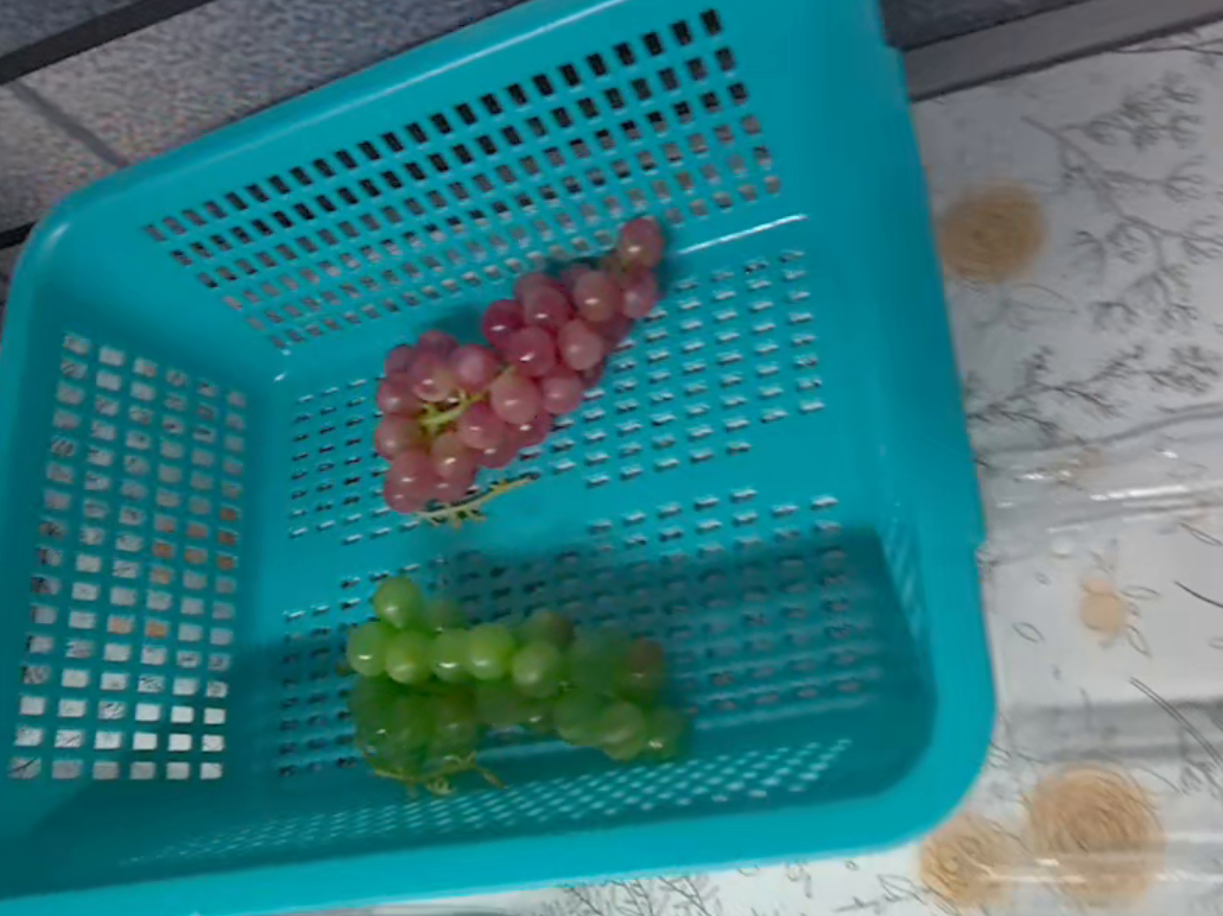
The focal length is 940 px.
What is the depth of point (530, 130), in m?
0.348
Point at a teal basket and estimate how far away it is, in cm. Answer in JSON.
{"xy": [741, 508], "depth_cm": 35.8}
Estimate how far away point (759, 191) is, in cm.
37.3
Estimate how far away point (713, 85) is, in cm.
33.4
